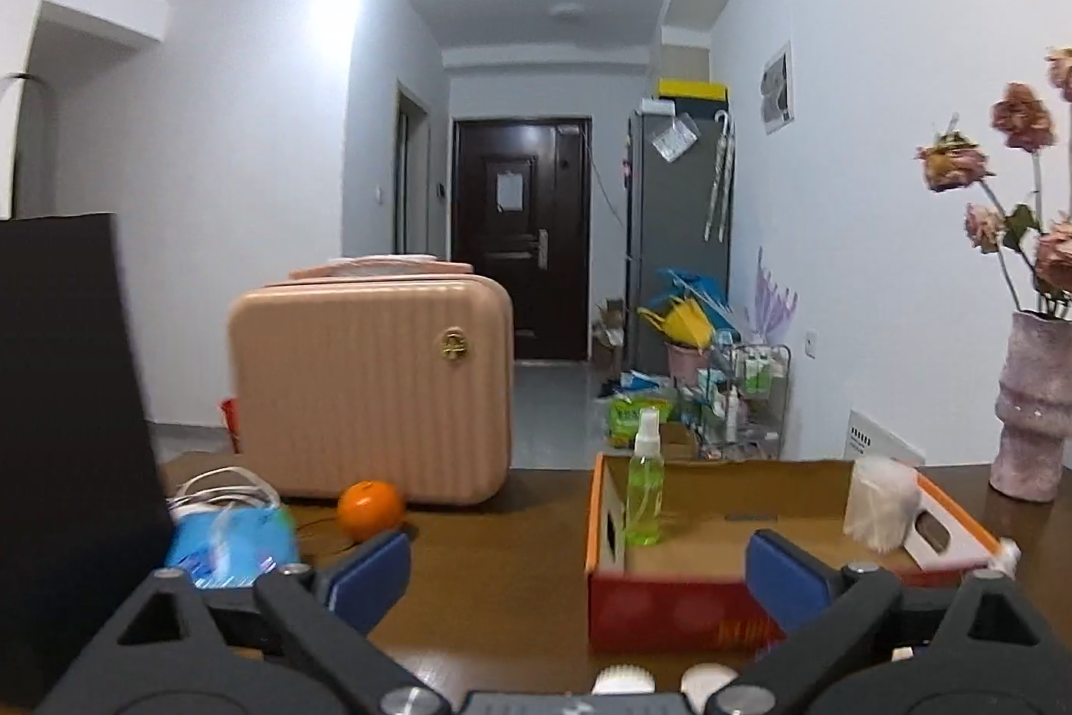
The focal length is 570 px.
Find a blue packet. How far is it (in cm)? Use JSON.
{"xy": [227, 547], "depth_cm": 35.3}
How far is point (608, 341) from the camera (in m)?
4.15
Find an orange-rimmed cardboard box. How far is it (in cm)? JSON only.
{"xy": [737, 520], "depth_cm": 57.0}
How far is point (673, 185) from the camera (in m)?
2.95
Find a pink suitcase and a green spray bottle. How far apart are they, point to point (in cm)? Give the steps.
Pink suitcase: at (369, 382), depth ≈ 53.8 cm
Green spray bottle: at (645, 490), depth ≈ 51.7 cm
Gap across the image ≈ 28.4 cm
Depth gap = 53.8 - 51.7 = 2.1 cm
Straight-line distance = √(gap across the image² + depth gap²) = √(28.4² + 2.1²) = 28.5 cm
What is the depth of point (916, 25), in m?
1.02
